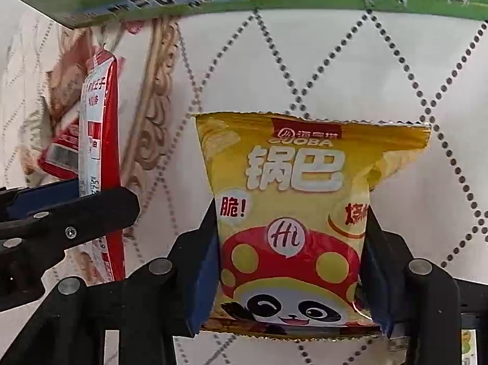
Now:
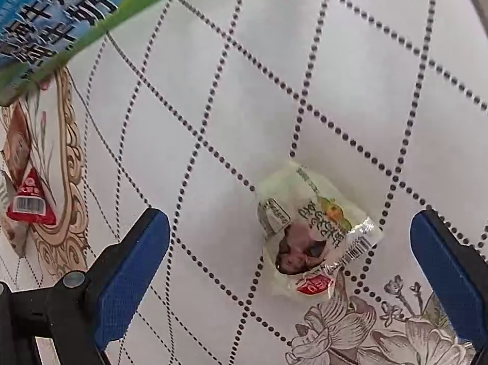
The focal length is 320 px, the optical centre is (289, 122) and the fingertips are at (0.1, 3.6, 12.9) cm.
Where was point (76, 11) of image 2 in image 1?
out of view
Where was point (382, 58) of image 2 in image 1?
out of view
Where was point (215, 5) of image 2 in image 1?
[421, 57]
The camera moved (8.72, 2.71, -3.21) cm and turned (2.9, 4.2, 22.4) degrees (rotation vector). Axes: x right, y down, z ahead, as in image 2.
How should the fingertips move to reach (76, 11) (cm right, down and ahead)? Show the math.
In image 1: out of view, so can't triangulate
Depth ≈ 17.5 cm
Right of the camera ≈ -14.7 cm
Down from the camera ≈ -7.7 cm
Offset = (right, down, depth) - fingertips = (-14.7, -7.7, 17.5) - (0.1, 3.6, 12.9) = (-14.8, -11.3, 4.6) cm
Between the fingers? no
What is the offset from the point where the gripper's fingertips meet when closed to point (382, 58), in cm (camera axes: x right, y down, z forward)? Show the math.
In image 1: out of view, so can't triangulate
Depth ≈ 14.7 cm
Right of the camera ≈ 4.5 cm
Down from the camera ≈ -3.1 cm
Offset = (right, down, depth) - fingertips = (4.5, -3.1, 14.7) - (0.1, 3.6, 12.9) = (4.4, -6.7, 1.8) cm
Between the fingers? no
